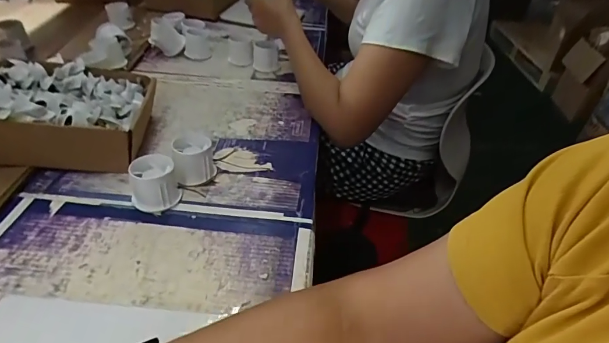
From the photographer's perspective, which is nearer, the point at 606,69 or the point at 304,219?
the point at 304,219

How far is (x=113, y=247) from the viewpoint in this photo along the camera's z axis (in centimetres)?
42.2

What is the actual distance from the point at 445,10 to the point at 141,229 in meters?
0.515

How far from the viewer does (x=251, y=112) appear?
2.233 feet

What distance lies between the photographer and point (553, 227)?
21.5 cm

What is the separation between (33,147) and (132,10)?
591mm

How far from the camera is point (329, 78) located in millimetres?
575

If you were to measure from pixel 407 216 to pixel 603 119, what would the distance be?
946mm

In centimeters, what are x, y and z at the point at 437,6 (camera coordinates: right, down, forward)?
(19.5, -24.1, 55.9)

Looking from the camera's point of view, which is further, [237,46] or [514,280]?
[237,46]

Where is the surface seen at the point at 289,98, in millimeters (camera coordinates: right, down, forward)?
(-29, -137, 721)

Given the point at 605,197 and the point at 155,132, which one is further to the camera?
the point at 155,132

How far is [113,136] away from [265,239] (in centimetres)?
23.5

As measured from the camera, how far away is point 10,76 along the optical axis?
0.540 m

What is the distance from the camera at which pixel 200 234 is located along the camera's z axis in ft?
1.457

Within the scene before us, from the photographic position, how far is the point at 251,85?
755mm

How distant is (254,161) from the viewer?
0.560m

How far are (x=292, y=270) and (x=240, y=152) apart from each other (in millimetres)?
221

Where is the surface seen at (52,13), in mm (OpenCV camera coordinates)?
(-682, -426, 1031)

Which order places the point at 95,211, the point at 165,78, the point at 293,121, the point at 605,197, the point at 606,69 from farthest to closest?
the point at 606,69
the point at 165,78
the point at 293,121
the point at 95,211
the point at 605,197

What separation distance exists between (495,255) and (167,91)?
0.635 metres

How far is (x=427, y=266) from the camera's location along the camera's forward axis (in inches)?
11.52

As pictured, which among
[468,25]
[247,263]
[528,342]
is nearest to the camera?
[528,342]
